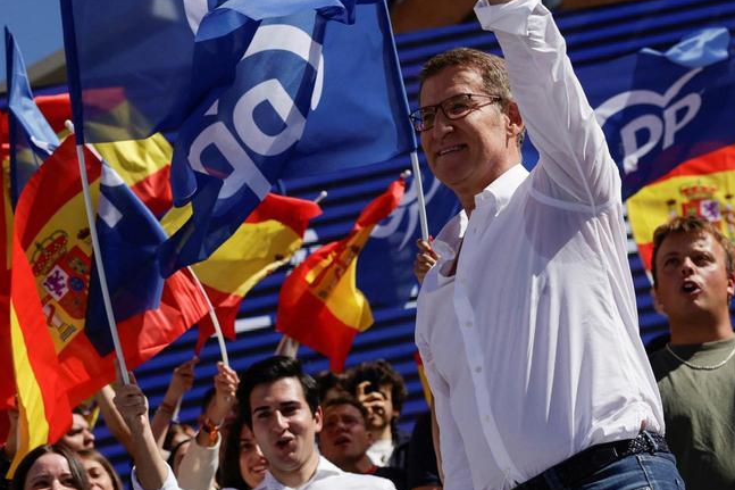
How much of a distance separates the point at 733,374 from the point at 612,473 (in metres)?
2.00

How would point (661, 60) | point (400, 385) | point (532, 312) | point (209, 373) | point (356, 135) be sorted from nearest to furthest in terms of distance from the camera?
point (532, 312), point (356, 135), point (400, 385), point (661, 60), point (209, 373)

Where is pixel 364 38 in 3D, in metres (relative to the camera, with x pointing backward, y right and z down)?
(-6.34, -0.01, -0.89)

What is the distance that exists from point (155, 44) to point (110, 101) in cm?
29

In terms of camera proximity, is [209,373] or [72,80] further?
[209,373]

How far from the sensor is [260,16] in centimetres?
540

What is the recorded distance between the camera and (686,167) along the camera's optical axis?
1015 centimetres

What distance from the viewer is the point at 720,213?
10.0m

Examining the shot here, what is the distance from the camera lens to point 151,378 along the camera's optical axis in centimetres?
1333

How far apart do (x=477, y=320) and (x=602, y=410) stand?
0.37m

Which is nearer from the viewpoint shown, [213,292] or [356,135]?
[356,135]

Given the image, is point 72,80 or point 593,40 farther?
point 593,40

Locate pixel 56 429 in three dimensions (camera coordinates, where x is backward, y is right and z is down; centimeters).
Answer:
(-637, -135, 80)

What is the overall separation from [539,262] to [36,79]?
14.7 m

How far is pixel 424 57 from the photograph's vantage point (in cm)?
1405

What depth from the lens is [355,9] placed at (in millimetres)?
6231

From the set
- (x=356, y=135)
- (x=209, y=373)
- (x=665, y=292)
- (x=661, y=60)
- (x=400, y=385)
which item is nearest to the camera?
(x=665, y=292)

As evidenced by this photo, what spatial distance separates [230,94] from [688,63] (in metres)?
5.22

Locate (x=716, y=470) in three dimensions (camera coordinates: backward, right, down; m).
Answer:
(-4.92, 1.13, 0.73)

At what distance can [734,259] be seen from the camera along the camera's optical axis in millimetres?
5508

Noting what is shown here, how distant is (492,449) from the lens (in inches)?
132

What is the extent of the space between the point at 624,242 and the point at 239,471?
394 cm

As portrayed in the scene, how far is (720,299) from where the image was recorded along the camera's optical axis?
5.26 meters
